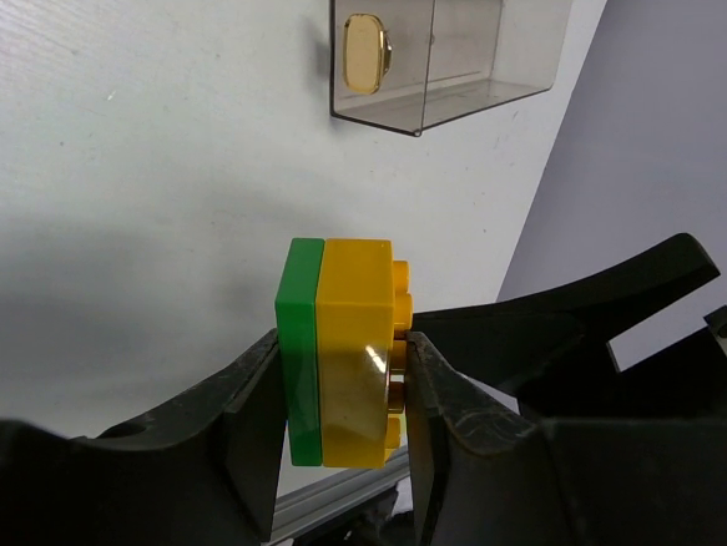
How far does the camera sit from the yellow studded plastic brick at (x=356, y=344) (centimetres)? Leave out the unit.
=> 12.3
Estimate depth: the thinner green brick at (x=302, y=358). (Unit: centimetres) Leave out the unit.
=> 12.5
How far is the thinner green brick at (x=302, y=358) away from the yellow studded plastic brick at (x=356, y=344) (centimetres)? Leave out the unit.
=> 1.4
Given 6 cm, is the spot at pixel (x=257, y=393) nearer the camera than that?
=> No
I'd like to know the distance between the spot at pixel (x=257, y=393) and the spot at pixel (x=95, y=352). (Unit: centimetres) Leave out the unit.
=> 16.8
